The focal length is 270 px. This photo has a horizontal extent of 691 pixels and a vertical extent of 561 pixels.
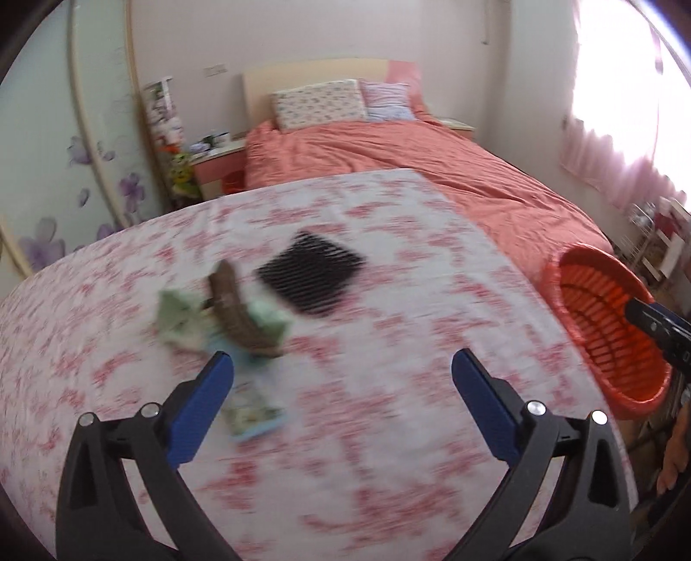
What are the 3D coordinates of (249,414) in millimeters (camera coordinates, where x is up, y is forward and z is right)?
(-83, 146, -60)

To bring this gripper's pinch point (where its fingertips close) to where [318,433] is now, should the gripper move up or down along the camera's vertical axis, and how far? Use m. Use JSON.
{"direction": "down", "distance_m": 0.060}

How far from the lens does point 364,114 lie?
1.727m

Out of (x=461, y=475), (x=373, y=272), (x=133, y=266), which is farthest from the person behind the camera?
(x=133, y=266)

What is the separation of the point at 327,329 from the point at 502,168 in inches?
56.72

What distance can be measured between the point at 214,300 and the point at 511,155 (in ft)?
10.436

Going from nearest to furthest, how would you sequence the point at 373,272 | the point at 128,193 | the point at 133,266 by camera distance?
the point at 373,272, the point at 133,266, the point at 128,193

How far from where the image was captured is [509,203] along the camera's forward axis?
34.21 inches

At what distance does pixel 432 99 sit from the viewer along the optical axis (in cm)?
204.3

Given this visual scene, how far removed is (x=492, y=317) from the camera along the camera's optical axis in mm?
203

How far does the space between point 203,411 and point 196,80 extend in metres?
2.333

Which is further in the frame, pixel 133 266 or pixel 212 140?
pixel 212 140

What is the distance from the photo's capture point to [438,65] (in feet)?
5.850

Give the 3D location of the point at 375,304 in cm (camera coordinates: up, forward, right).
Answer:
(-1.9, 22.0, 2.6)

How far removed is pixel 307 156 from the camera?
1252mm

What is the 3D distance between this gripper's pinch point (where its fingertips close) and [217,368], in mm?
63

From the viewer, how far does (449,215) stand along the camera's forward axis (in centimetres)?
31.7

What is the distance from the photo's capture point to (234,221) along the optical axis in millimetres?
325

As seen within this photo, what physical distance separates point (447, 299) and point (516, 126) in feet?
9.920

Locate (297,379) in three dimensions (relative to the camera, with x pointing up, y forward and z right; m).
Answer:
(-0.068, 0.175, -0.033)

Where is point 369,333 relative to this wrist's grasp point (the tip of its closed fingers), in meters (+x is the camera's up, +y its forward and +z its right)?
(-0.004, 0.070, 0.020)

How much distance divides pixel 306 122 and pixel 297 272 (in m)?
1.809

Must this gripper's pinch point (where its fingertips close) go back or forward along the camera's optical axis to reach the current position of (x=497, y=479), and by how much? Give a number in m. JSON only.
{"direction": "back", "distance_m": 0.018}

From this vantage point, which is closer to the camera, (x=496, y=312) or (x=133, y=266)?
(x=496, y=312)

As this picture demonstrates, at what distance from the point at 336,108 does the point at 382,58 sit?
749 millimetres

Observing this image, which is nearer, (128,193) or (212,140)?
(128,193)

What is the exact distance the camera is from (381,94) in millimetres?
1738
